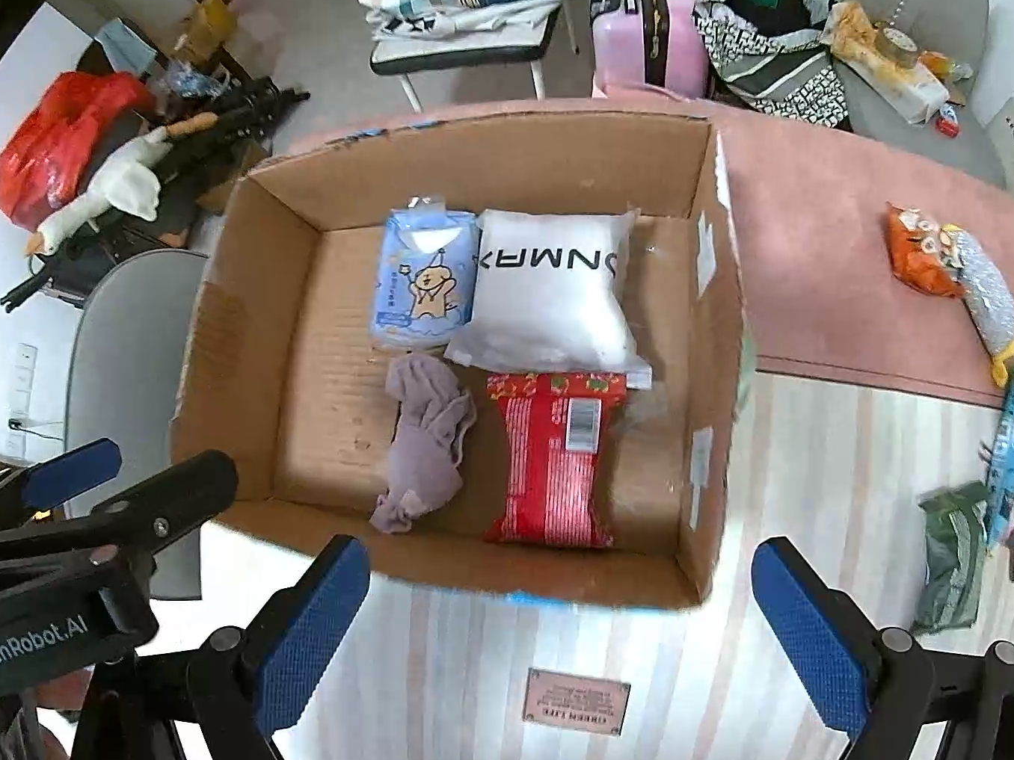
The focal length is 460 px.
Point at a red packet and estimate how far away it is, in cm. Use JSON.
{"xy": [555, 415], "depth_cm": 27.0}
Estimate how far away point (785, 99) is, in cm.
68.9
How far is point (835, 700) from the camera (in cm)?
6.0
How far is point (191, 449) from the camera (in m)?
0.25
